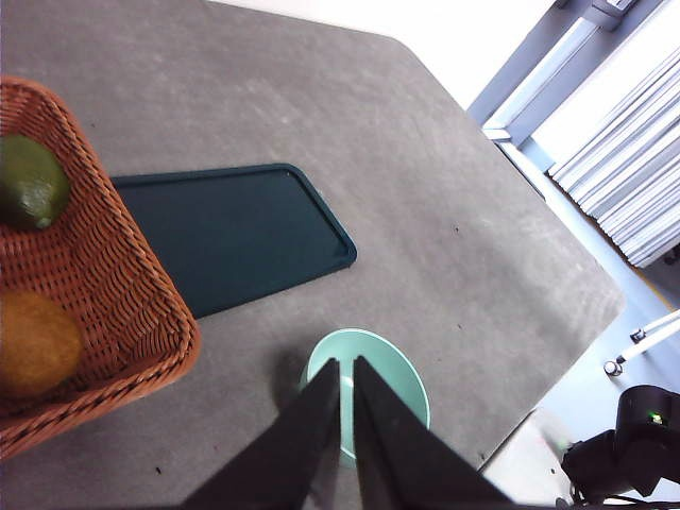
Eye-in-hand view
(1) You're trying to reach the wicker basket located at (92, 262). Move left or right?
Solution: My answer: left.
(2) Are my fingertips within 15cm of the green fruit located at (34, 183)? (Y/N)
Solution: N.
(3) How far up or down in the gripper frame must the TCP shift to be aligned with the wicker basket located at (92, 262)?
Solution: Shift 6.7cm down.
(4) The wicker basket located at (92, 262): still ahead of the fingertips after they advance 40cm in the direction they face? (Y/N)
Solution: N.
